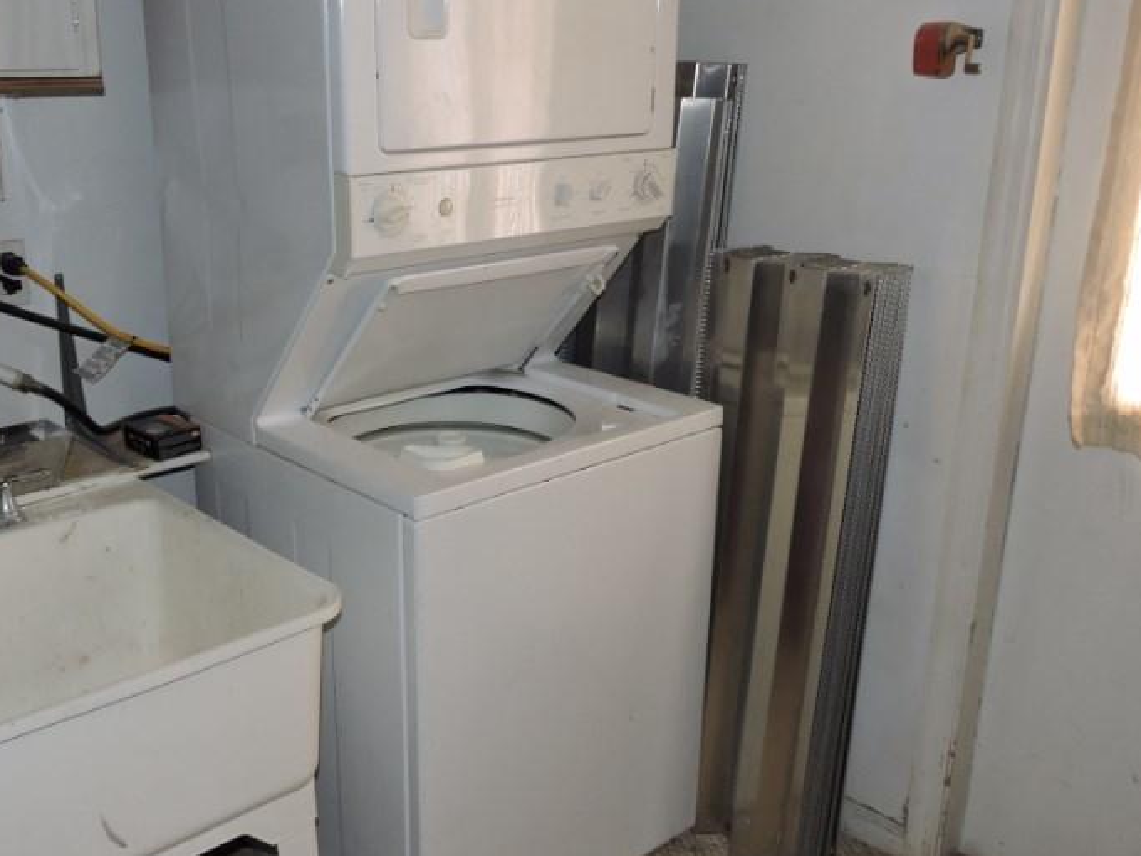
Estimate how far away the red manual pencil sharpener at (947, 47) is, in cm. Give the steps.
Edges: (912, 47), (982, 47)
Actual size ≈ 11.0 cm
Size in pixels = 982 - 912 = 70 px
Focal length ≈ 1190 px
Distance = focal length · actual size / size in pixels = 1190 · 11.0 / 70 = 187.0 cm
